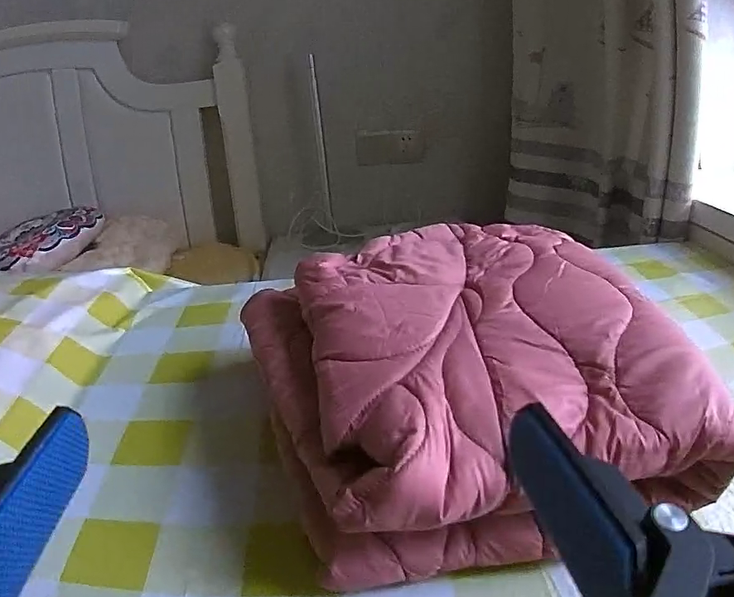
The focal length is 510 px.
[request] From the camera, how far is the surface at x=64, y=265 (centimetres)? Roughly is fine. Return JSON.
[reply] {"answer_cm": 104}
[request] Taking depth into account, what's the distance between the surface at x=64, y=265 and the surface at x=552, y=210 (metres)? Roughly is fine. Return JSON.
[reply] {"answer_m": 1.15}
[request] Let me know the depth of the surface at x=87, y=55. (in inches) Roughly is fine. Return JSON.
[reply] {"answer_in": 45}
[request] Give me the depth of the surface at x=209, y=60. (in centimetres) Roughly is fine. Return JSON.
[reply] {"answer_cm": 123}
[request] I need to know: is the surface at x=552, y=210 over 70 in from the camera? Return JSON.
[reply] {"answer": false}
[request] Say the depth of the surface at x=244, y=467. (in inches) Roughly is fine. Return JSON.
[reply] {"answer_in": 14}
